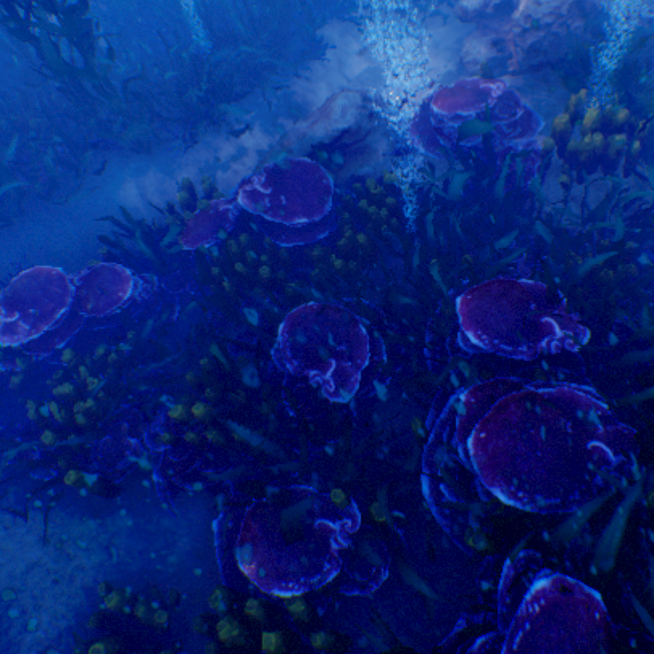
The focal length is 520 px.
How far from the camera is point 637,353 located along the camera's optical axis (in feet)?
13.5

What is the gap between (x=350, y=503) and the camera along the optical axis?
14.6 feet

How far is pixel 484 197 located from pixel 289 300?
8.61ft

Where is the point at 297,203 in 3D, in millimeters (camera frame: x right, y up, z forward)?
(-358, 1581, 6426)

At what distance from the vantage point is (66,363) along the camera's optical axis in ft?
19.8

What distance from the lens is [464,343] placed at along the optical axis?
183 inches

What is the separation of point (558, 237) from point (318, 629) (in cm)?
443

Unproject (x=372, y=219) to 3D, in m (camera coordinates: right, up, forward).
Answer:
(0.58, 1.35, 6.24)

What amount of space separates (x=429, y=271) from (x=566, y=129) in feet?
8.75

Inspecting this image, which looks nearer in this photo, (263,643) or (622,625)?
(622,625)

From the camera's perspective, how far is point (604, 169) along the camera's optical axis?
606 cm

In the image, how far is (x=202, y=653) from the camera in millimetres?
4806

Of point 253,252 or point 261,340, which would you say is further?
point 253,252

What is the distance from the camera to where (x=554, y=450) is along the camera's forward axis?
3.49m

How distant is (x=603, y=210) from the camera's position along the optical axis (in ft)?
17.6

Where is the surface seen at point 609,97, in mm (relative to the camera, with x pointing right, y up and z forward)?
(3806, 3090, 6328)

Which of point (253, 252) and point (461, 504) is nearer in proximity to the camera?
point (461, 504)

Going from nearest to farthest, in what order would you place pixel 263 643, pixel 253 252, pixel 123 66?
pixel 263 643 → pixel 253 252 → pixel 123 66

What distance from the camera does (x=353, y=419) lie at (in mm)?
5415

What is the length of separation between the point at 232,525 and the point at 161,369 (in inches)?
87.8

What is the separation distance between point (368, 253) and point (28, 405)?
411 centimetres

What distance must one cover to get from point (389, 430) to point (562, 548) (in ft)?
7.29

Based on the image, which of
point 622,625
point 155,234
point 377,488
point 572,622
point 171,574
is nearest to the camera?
point 572,622
